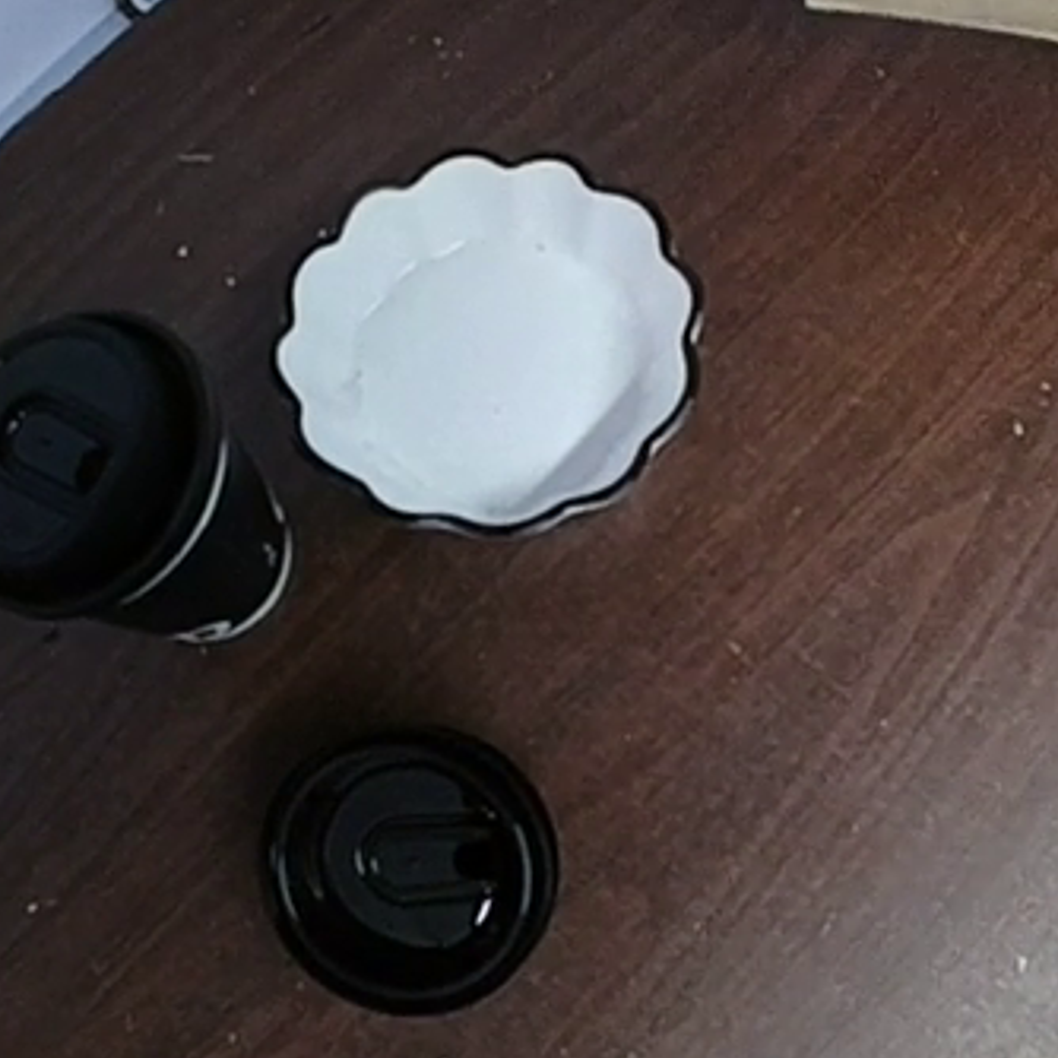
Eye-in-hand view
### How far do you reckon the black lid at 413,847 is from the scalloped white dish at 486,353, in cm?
About 17.1 cm.

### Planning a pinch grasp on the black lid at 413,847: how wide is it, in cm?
Close to 8.6 cm.

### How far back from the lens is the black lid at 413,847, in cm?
I'd say 32.2 cm.

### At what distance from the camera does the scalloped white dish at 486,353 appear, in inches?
I'd estimate 14.4 in.

